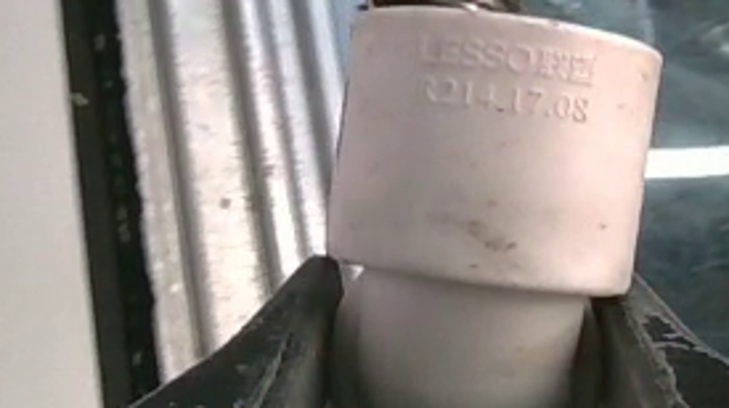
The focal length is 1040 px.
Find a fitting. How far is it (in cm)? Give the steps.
Location: (489, 181)
Edge pixels: (330, 237), (629, 278)
Size in the image = sqrt((629 - 330)**2 + (278 - 237)**2) = 302 px
Actual size ~ 3.5 cm
Depth = focal length * actual size / size in the image = 1040 * 3.5 / 302 = 12.1 cm
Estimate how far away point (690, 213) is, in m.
0.52
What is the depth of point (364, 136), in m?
0.12
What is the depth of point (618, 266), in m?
0.12
